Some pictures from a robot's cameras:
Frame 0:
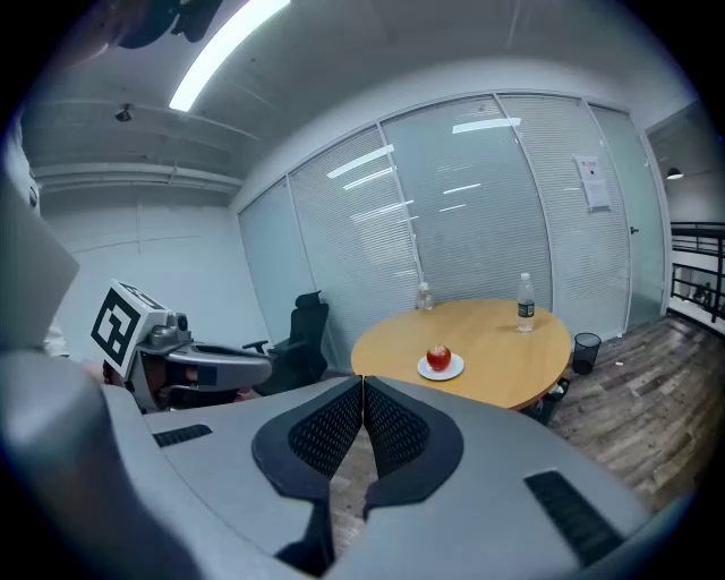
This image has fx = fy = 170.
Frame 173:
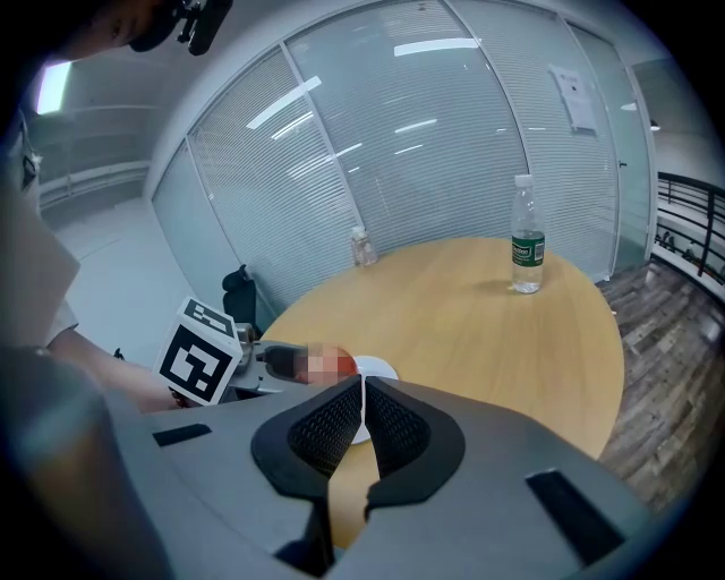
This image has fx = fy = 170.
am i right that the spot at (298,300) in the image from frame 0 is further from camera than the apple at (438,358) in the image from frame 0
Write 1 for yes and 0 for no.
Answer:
1
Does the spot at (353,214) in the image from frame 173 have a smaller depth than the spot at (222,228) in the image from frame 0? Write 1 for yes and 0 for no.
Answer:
1
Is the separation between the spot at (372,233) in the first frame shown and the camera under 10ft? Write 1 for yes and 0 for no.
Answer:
1
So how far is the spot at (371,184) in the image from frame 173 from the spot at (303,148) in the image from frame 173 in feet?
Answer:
1.5ft
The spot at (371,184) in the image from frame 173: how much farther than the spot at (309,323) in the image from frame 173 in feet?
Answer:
1.1ft
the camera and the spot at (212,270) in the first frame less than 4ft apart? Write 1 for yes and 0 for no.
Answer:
0
